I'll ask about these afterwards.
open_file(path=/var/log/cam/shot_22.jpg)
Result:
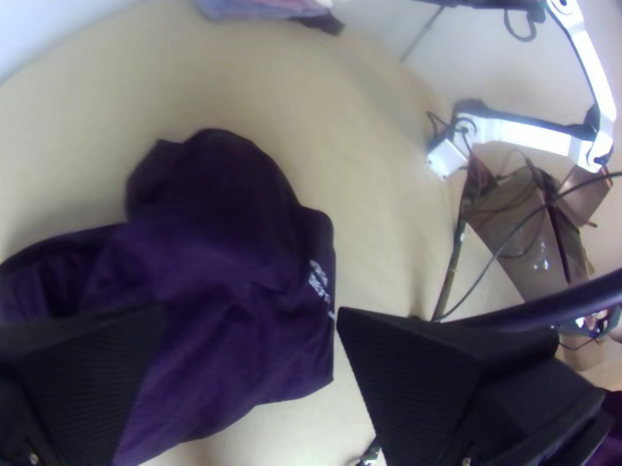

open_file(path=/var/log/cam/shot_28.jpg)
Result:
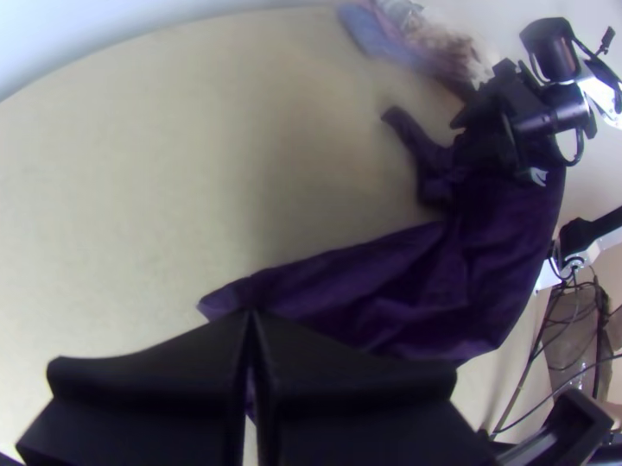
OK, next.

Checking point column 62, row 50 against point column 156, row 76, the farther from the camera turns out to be point column 62, row 50.
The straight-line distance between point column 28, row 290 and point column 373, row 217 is 35.3 cm.
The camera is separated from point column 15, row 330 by 14.7 cm.
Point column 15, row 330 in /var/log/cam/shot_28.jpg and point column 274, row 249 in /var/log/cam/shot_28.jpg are 25.4 cm apart.
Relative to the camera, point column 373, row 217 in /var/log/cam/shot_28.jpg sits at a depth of 32.6 cm.
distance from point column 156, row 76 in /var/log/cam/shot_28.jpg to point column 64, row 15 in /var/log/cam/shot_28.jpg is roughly 30.8 cm
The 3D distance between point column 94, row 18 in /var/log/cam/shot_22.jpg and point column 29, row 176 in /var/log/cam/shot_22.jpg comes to 40.9 cm.
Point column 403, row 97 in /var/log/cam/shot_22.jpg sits 57.6 cm from the camera.
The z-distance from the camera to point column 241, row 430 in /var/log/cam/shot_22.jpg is 24.0 cm.
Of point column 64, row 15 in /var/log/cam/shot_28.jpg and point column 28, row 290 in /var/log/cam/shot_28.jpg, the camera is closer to point column 28, row 290 in /var/log/cam/shot_28.jpg.
